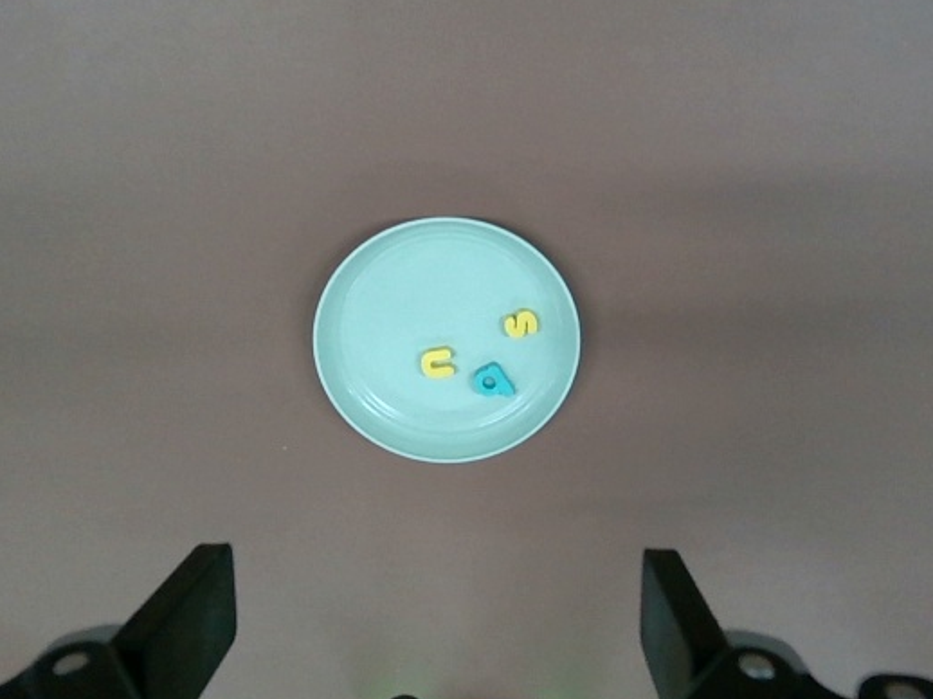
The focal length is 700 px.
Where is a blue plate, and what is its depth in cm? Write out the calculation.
Pixel: (447, 335)
Edges: (314, 340), (579, 340)
Size in pixels = 579 - 314 = 265 px
Actual size ≈ 19.7 cm
Depth = focal length * actual size / size in pixels = 700 * 19.7 / 265 = 52.0 cm
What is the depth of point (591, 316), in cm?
54.0
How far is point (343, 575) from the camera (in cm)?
62.1
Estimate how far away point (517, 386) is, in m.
0.554
